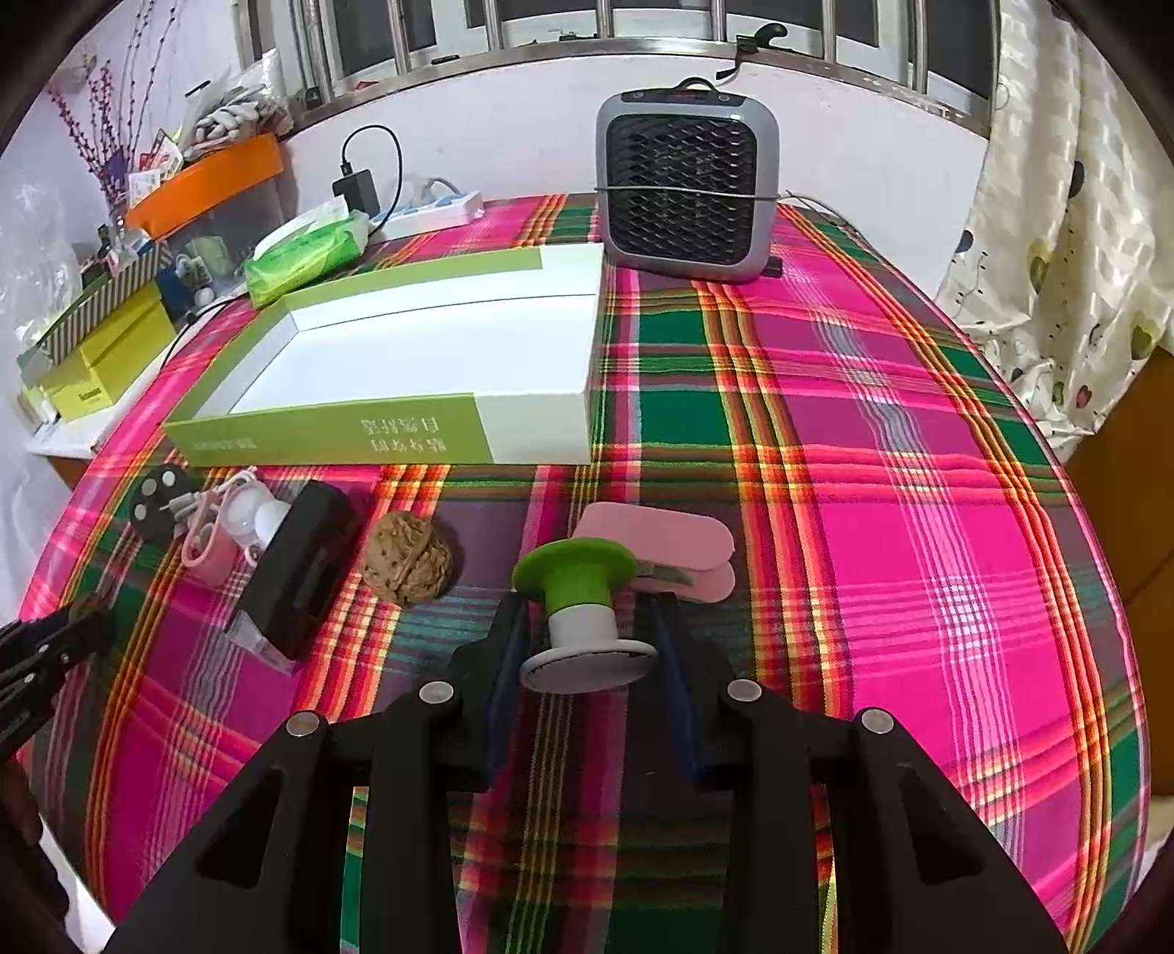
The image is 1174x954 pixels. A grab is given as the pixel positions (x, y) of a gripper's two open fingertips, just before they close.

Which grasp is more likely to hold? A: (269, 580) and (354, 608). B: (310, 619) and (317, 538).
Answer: A

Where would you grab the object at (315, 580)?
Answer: [[255, 680], [367, 500]]

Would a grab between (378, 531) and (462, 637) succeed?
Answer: Yes

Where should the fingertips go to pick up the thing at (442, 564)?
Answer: [[375, 667], [456, 498]]

